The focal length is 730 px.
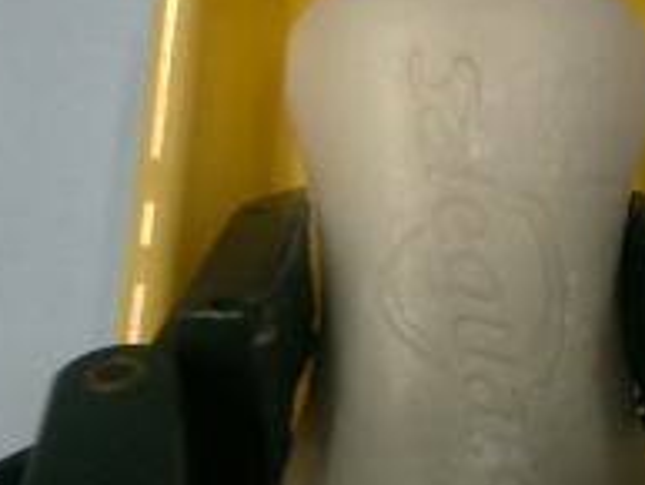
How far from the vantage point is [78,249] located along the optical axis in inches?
5.11

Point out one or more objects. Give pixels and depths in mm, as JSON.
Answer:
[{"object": "soap", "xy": [479, 302], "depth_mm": 71}, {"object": "dish", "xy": [185, 31], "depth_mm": 97}]

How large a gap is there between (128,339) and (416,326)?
0.141ft

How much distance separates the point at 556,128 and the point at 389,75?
0.060ft

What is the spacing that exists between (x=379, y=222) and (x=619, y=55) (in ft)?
0.104

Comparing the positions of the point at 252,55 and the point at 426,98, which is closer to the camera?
the point at 426,98

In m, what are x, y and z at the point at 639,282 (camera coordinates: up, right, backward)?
(-0.005, 0.036, -0.079)

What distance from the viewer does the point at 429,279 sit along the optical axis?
2.85 inches

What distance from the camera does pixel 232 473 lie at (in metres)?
0.072

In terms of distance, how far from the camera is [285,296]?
74 mm

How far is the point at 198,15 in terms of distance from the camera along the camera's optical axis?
9.8 centimetres

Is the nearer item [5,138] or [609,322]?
[609,322]

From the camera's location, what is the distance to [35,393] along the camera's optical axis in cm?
12.8

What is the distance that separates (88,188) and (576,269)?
89mm

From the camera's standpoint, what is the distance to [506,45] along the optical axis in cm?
7.3

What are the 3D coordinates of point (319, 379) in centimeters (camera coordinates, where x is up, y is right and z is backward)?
(-1.5, 0.0, -8.0)

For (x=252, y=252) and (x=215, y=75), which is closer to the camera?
(x=252, y=252)

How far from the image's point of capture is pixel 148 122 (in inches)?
3.82
